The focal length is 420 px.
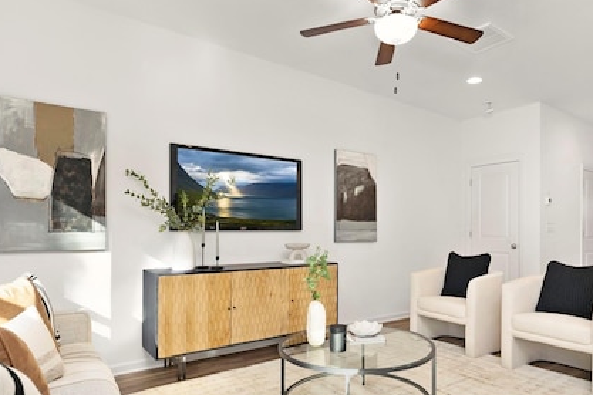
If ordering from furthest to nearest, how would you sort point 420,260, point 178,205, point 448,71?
point 420,260
point 448,71
point 178,205

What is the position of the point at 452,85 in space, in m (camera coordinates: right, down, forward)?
(1.78, -1.25, 4.67)

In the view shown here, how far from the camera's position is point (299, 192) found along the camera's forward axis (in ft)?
14.1

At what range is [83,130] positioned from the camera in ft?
10.8

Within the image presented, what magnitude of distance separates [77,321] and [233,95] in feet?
7.71

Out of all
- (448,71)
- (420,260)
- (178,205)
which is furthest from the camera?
(420,260)

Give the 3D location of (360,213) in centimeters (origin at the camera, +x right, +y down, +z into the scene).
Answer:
(75, 20, 476)

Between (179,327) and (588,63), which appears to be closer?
(179,327)

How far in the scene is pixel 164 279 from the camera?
3122 millimetres

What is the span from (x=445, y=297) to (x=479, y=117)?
3059 mm

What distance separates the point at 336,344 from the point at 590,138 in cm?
569

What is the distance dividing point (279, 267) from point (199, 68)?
72.9 inches

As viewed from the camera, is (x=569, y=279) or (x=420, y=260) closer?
(x=569, y=279)

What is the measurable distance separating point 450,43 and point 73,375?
3.56 m

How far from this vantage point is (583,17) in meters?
3.07

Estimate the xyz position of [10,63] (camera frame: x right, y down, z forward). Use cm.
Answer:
(-187, -87, 314)

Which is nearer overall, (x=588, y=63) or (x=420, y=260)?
(x=588, y=63)

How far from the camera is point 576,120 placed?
5573 millimetres

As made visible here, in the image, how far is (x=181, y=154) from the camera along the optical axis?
12.1 ft

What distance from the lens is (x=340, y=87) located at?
15.6 feet

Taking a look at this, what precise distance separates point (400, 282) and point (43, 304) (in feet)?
12.8

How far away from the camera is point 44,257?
3.11m

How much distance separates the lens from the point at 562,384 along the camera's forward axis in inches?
103
